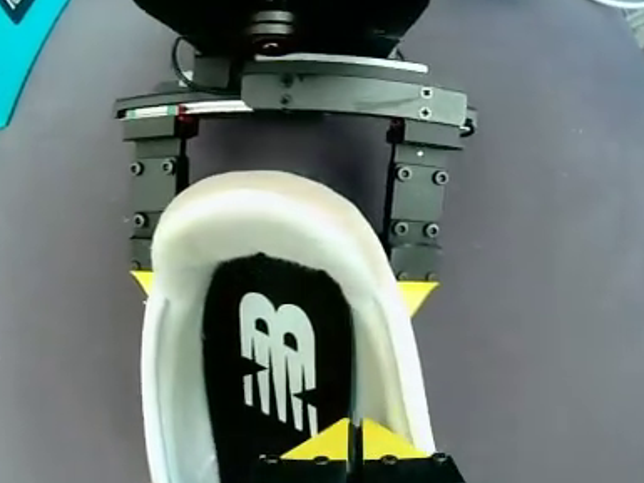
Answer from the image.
Seen from the camera, the insole located at [268, 361] lies at a depth of 13.2 centimeters.
Ranking point [122, 348] and point [484, 111] by depth, the farther comes out as point [484, 111].
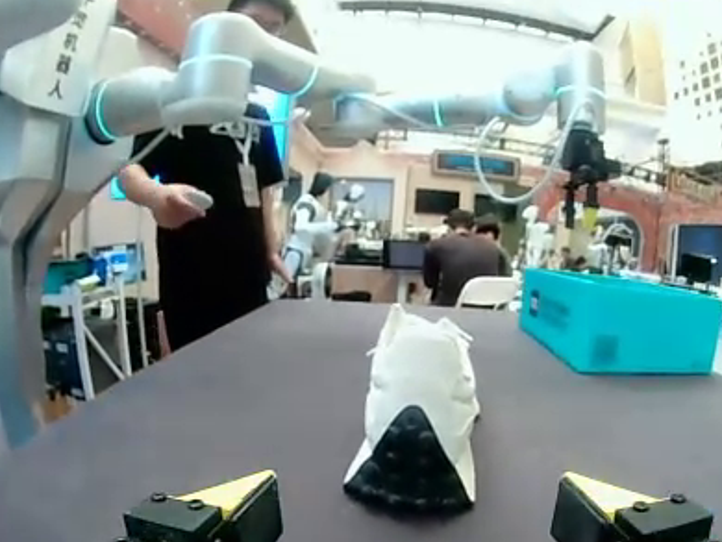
Seen from the camera, the white sneaker located at [415, 411] lies at a depth of 21.1 centimeters.
Ranking the brown-floored box located at [624, 330] and point [487, 431] by depth, the farther comes out as the brown-floored box located at [624, 330].
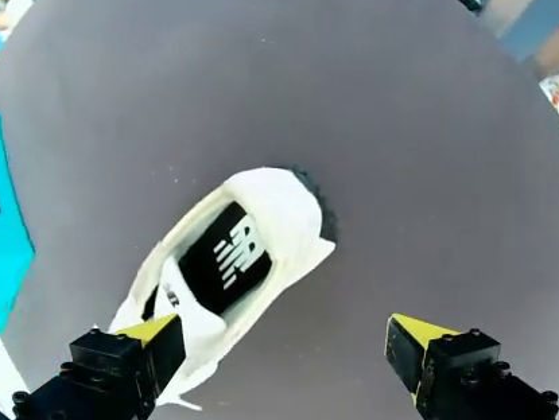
Seen from the camera, the shoe located at [236, 272] lies at a depth of 21.2 centimeters.
Ranking point [345, 170] and point [162, 337] by depth, the farther comes out as point [345, 170].
